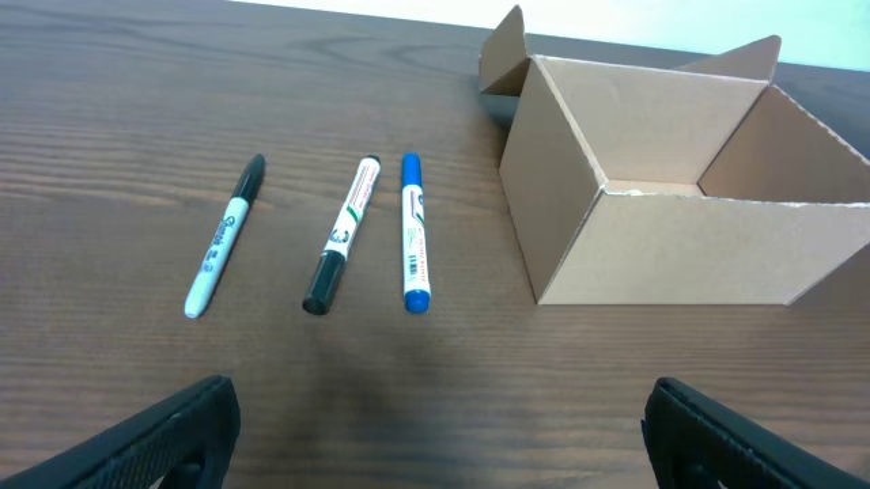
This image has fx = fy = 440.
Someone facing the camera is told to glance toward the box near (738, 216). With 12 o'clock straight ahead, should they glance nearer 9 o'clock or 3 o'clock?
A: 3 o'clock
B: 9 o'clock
B

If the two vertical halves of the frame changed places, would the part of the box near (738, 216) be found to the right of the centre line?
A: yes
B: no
B

